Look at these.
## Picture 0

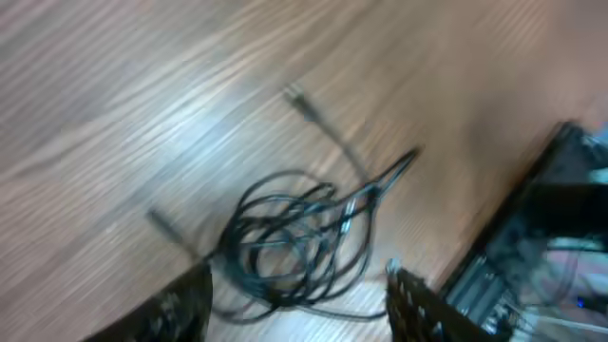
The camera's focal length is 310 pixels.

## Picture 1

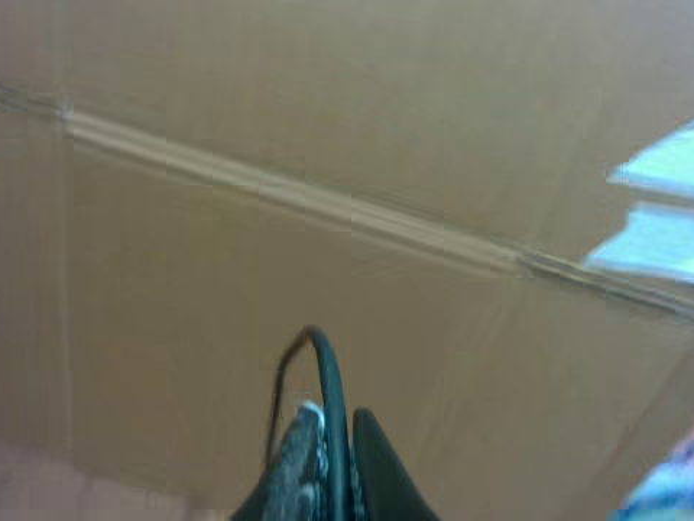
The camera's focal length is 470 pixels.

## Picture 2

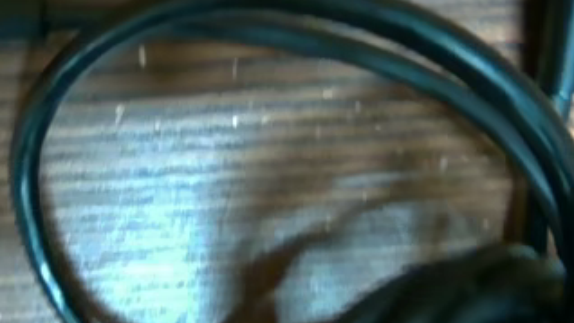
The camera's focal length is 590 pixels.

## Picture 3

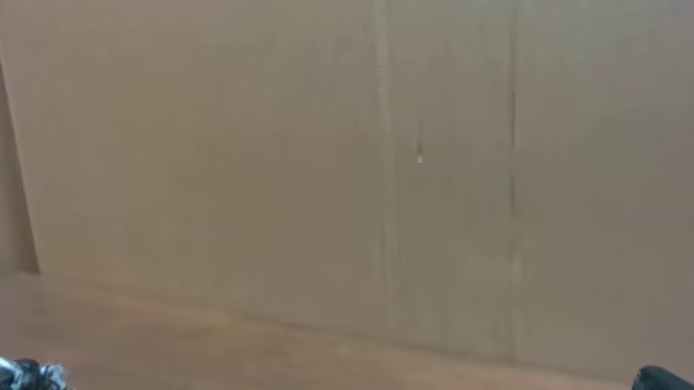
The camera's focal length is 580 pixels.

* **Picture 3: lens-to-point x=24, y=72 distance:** 897mm
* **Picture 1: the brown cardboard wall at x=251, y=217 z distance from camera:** 385mm
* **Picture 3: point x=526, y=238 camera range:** 577mm
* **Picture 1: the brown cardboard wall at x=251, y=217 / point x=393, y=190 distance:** 118mm
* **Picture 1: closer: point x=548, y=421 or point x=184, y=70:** point x=184, y=70
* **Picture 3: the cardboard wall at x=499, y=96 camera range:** 556mm
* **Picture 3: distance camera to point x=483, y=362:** 621mm
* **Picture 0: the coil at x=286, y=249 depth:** 301mm
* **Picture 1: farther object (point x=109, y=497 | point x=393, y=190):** point x=109, y=497
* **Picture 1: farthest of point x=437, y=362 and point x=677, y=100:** point x=437, y=362
